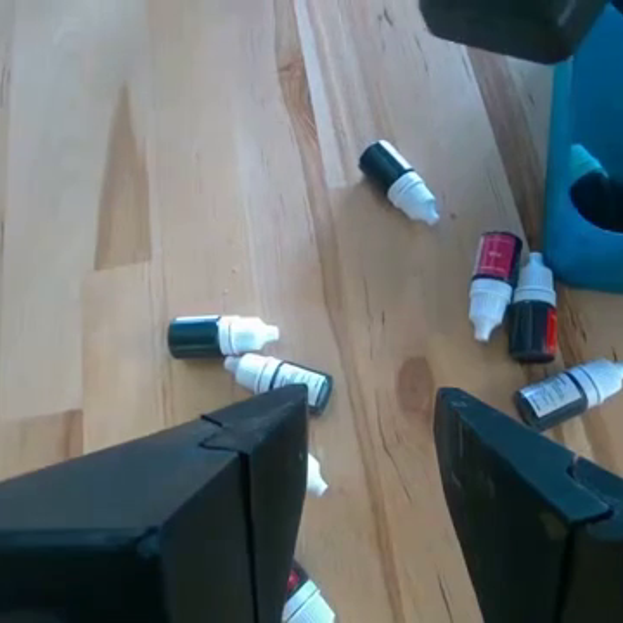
is the blue tub seen at column 610, row 106 on the right or left of the robot hand in this shot?
right
Moving the gripper 42 cm ahead, are its fingertips left short of the blue tub seen at column 610, row 106?
no
